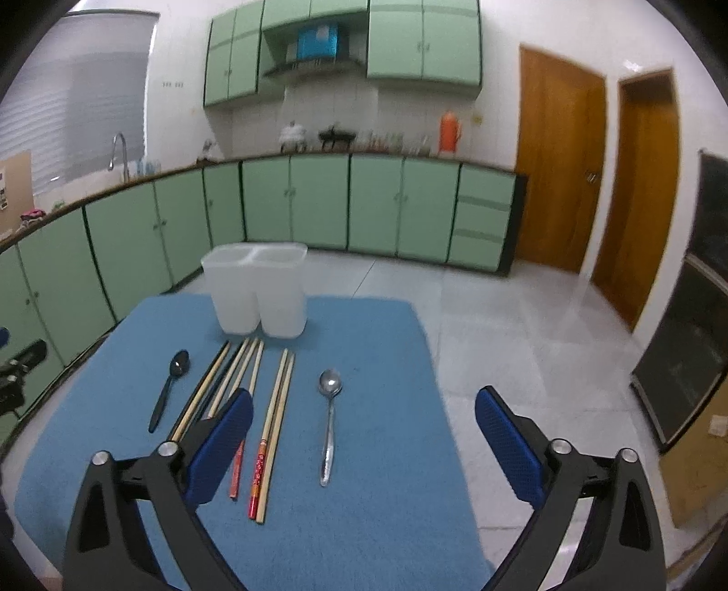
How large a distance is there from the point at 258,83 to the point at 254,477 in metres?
2.492

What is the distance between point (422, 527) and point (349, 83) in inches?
104.50

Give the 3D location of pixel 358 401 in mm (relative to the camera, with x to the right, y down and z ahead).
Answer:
(-7, 110, 322)

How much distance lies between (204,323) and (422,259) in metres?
1.703

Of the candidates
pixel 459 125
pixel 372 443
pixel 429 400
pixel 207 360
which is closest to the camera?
pixel 372 443

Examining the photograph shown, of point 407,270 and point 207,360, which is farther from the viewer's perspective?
point 407,270

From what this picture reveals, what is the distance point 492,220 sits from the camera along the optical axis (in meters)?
1.644

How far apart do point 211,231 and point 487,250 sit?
1962mm

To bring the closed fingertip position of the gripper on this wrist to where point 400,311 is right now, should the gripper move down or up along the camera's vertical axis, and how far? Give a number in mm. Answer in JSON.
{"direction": "up", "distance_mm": 33}

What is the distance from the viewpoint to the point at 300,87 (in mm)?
1878

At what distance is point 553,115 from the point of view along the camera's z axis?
4.863 ft

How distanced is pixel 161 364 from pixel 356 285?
4.483 ft

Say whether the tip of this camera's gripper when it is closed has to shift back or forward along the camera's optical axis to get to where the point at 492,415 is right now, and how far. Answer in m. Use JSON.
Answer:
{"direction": "back", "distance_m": 0.034}

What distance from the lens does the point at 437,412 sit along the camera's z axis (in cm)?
30.9

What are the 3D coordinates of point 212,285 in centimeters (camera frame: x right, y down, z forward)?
(-21.4, -3.4, 35.3)

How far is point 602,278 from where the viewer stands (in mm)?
1888

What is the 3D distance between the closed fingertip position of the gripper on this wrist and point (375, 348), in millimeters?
280

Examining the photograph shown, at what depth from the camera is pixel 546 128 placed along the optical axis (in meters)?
1.569

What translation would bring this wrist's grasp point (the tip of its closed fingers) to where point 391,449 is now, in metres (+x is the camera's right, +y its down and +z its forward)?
(0.028, 0.110, 0.136)

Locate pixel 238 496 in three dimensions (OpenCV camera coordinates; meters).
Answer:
(-0.120, 0.178, 0.203)

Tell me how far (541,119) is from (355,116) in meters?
1.582

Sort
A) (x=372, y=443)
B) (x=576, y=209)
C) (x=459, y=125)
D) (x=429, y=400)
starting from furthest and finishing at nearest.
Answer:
1. (x=576, y=209)
2. (x=459, y=125)
3. (x=429, y=400)
4. (x=372, y=443)

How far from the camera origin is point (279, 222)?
2.069 m

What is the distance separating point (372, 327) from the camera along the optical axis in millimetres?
451

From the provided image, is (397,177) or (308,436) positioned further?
(397,177)

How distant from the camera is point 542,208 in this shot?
1.947 m
